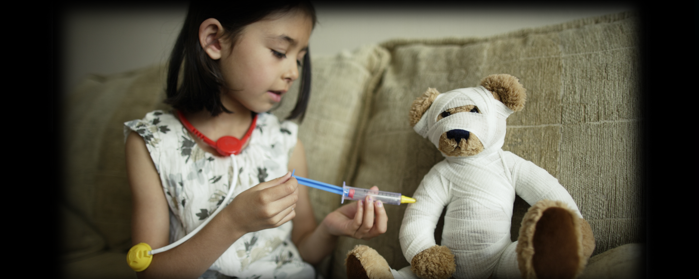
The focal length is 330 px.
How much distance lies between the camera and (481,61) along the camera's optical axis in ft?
2.23

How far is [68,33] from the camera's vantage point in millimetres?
937

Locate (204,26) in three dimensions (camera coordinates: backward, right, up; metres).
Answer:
(-0.64, -0.28, 0.22)

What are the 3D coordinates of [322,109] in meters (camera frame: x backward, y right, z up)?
(-0.93, -0.08, 0.09)

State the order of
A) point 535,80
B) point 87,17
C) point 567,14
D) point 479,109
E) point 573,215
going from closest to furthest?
1. point 573,215
2. point 479,109
3. point 535,80
4. point 567,14
5. point 87,17

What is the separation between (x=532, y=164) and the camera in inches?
19.3

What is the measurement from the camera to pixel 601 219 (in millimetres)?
487

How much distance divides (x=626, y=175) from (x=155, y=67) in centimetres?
129

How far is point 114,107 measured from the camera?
3.42 ft

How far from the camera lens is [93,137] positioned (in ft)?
3.32

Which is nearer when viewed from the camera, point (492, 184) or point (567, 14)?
point (492, 184)

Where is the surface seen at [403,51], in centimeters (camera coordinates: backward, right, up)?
(-91, 15, 25)

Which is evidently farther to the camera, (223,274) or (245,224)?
(223,274)

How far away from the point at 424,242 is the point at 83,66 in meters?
1.35

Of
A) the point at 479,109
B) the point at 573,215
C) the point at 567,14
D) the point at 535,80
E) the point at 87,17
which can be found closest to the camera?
the point at 573,215

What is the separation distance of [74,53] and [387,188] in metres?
1.10

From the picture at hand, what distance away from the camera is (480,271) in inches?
17.9

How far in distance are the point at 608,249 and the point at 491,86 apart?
295 millimetres

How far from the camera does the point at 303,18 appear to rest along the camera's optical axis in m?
0.66

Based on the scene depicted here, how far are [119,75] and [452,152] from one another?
1.24m

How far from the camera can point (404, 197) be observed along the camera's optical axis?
0.53 metres

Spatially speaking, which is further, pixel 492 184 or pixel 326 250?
pixel 326 250

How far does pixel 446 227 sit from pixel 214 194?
1.49 feet
